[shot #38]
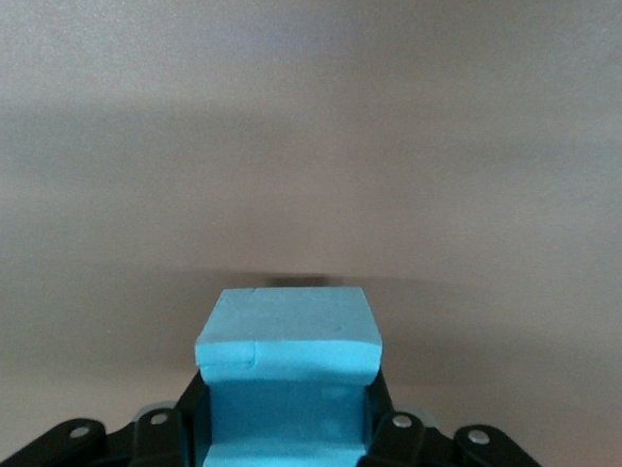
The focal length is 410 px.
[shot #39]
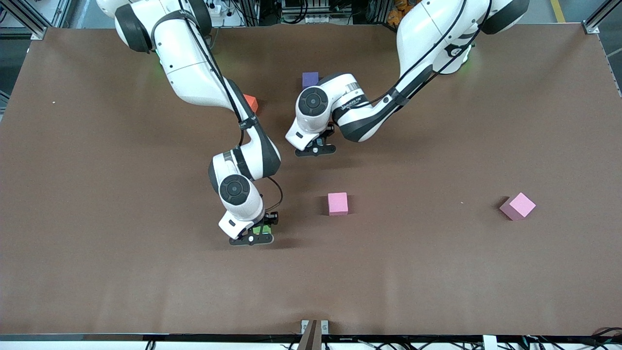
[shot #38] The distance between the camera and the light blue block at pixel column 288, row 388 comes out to thirteen centimetres.
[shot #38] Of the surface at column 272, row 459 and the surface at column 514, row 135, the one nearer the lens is the surface at column 272, row 459.
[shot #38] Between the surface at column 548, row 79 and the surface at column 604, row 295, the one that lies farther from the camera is the surface at column 604, row 295.
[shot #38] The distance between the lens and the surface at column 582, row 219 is nineteen centimetres.
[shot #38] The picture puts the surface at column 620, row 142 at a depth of eighteen centimetres.
